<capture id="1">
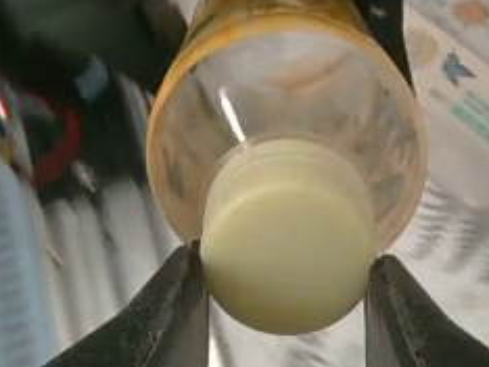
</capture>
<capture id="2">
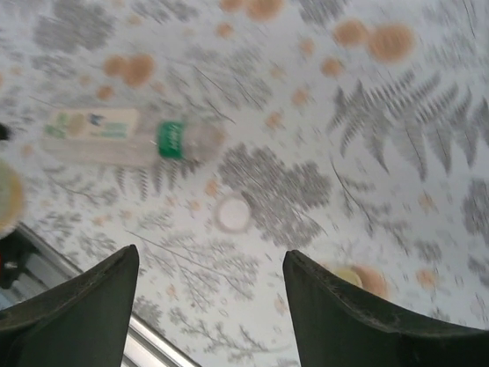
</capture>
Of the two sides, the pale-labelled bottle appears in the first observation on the right.
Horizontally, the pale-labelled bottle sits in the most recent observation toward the left.
